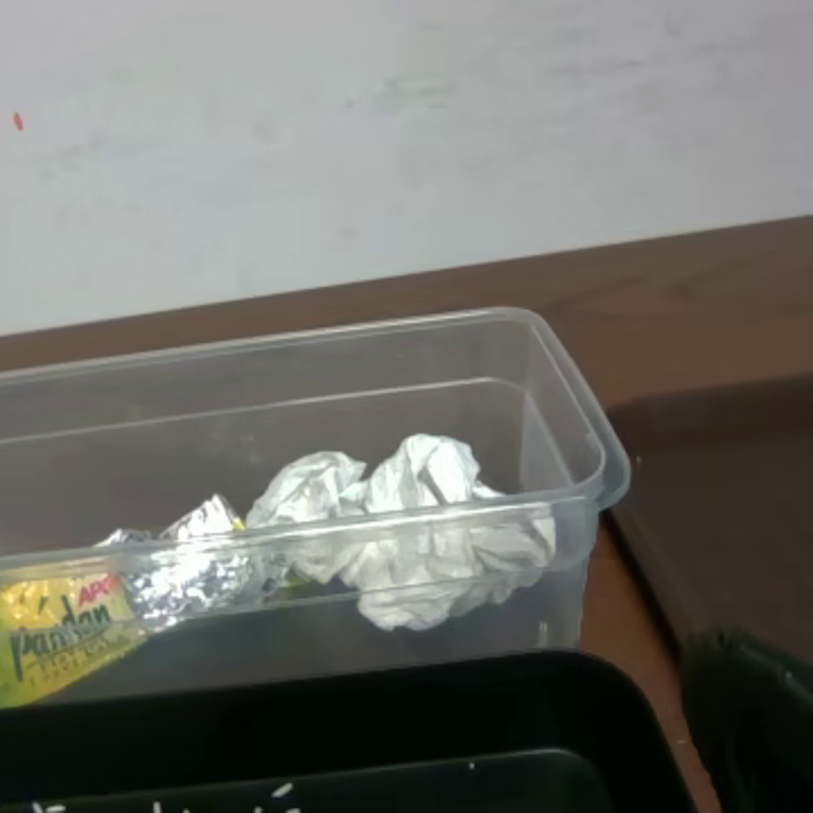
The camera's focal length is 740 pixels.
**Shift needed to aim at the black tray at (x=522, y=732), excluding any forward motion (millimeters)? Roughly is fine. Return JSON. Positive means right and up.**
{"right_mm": 66, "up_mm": -137}

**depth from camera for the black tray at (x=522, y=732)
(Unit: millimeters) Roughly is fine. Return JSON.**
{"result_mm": 248}

